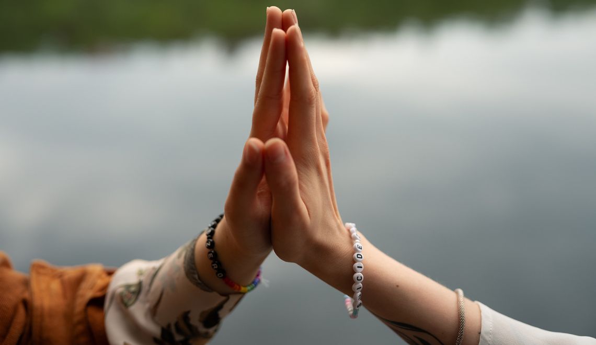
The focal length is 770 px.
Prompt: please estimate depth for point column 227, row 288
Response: 21.1 inches

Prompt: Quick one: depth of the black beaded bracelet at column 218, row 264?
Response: 20.5 inches

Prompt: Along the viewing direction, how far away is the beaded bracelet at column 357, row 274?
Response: 19.3 inches

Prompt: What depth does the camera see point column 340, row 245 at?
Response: 19.5 inches

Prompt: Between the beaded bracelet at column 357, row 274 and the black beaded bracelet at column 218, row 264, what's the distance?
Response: 3.8 inches

